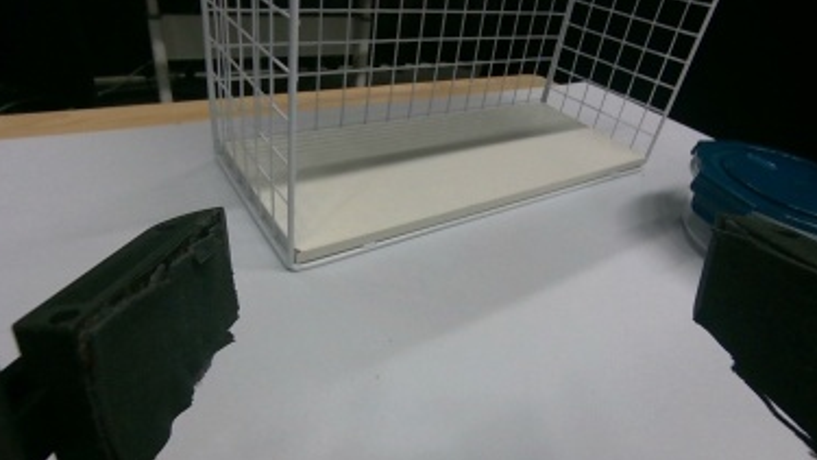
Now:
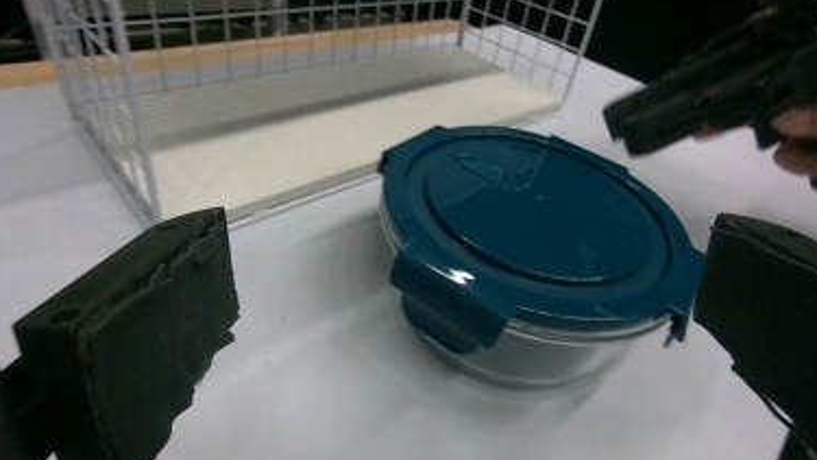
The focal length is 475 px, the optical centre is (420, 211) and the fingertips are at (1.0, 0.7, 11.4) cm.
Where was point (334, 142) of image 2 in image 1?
[432, 186]
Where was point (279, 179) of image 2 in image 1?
[386, 216]
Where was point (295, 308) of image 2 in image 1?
[399, 331]
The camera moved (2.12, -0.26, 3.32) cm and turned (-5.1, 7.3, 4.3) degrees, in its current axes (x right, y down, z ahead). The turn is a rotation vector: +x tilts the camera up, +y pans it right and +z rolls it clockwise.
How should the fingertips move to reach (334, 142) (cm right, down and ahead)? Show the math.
Match in image 1: (432, 186)
Lens distortion: small
Corrected for the turn = (432, 186) rotated by (5.1, -7.3, -4.3) degrees = (368, 144)
Parallax in x = 368 - 334 = 34 px
Pixels from centre = 368 - 420 = -52 px
Depth = (focal length * move right - pixels from centre * move ahead) / parallax = (475 * 2.12 - (-52) * 3.32) / 34 = (1007 - (-172.64)) / 34 = 1179.64 / 34 = 34.7 cm
Right of the camera = (x - centre x) * depth / focal length = (334 - 420) * 34.7 / 475 = -6.3 cm
Down from the camera = (y - centre y) * depth / focal length = (142 - 211) * 34.7 / 475 = -5.0 cm
Offset = (right, down, depth) - fingertips = (-6.3, -5.0, 34.7) - (1.0, 0.7, 11.4) = (-7.3, -5.7, 23.3) cm
Would the fingertips close on that exact spot? no
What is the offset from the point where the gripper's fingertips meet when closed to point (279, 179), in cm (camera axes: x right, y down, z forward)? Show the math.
Match in image 1: (386, 216)
Lens distortion: small
Corrected for the turn = (386, 216) rotated by (5.1, -7.3, -4.3) degrees = (323, 178)
Parallax in x = 323 - 279 = 44 px
Pixels from centre = 323 - 420 = -97 px
Depth = (focal length * move right - pixels from centre * move ahead) / parallax = (475 * 2.12 - (-97) * 3.32) / 44 = (1007 - (-322.04)) / 44 = 1329.04 / 44 = 30.2 cm
Right of the camera = (x - centre x) * depth / focal length = (279 - 420) * 30.2 / 475 = -9.0 cm
Down from the camera = (y - centre y) * depth / focal length = (179 - 211) * 30.2 / 475 = -2.0 cm
Offset = (right, down, depth) - fingertips = (-9.0, -2.0, 30.2) - (1.0, 0.7, 11.4) = (-10.0, -2.7, 18.8) cm
Would the fingertips close on that exact spot? no
